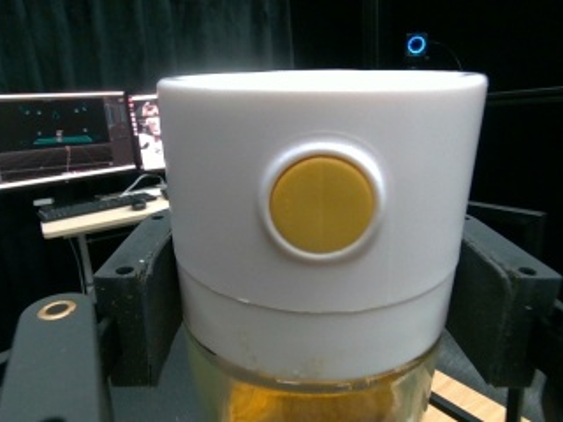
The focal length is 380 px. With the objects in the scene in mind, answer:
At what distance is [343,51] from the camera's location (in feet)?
5.109

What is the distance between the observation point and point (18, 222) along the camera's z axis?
58.10 inches

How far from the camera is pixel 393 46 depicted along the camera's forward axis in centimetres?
141.1

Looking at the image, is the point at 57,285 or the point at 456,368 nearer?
the point at 456,368

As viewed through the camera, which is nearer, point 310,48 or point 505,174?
point 505,174

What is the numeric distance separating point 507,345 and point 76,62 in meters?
1.822

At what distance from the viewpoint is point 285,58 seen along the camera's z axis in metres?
2.020

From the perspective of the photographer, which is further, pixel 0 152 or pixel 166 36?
pixel 166 36

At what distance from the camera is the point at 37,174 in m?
1.307

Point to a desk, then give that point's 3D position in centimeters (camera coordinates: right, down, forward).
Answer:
[87,218], at (-63.2, 2.6, 121.6)

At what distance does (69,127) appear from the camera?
52.68 inches

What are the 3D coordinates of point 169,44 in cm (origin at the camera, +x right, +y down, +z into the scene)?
(-51.3, -76.1, 172.9)

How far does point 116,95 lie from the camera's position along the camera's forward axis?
140.6cm

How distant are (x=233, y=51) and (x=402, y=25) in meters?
0.867

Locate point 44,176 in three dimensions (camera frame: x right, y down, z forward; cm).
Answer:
(-84.2, -12.2, 132.3)

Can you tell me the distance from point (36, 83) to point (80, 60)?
7.72 inches

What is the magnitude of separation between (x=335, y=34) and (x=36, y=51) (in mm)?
1193

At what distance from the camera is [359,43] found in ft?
4.814
